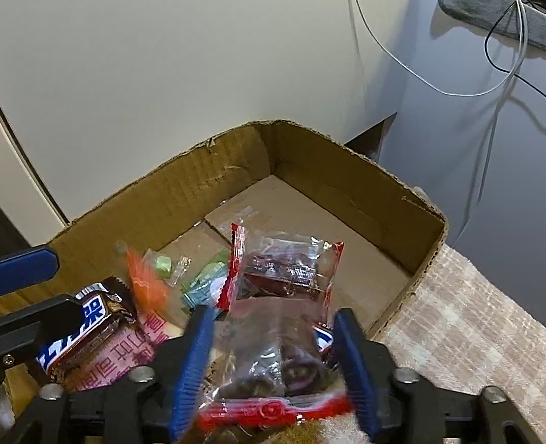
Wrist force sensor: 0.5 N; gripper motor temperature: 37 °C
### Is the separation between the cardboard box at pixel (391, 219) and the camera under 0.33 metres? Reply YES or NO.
YES.

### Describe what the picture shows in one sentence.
A black gripper holds a clear and red plastic packet over an open cardboard box containing several other wrapped items, on a light speckled surface.

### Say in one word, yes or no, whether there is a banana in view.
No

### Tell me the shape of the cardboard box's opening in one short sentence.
It is roughly rectangular with rounded corners.

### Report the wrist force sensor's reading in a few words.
0.5 N

